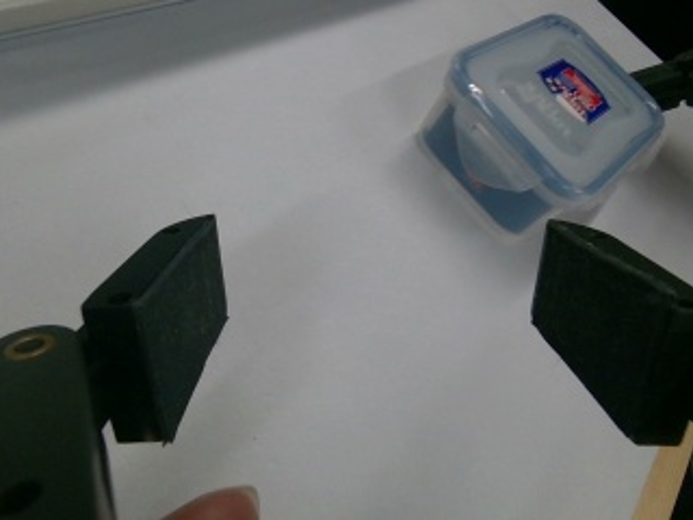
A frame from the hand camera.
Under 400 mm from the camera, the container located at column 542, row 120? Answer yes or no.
Yes.
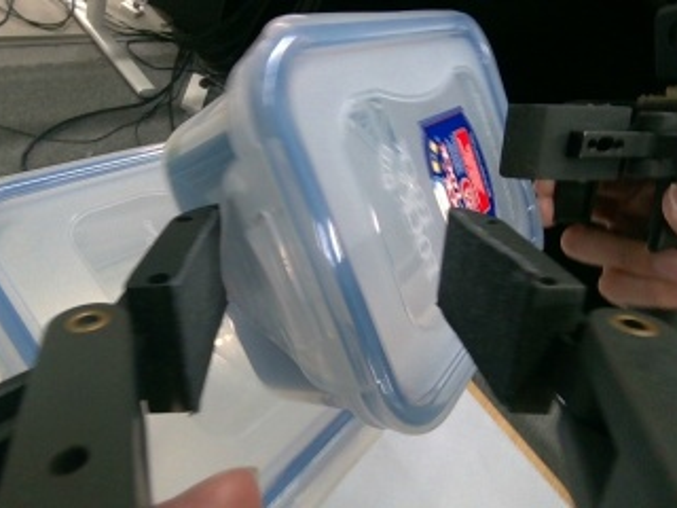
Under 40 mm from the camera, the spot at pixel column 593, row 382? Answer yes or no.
No.
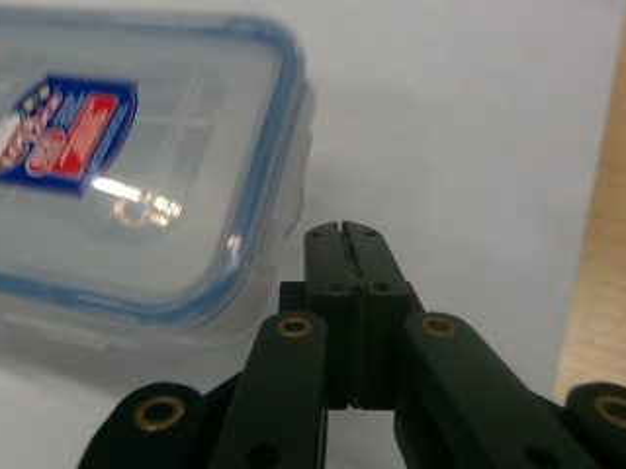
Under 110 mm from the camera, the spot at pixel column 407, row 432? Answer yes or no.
Yes.
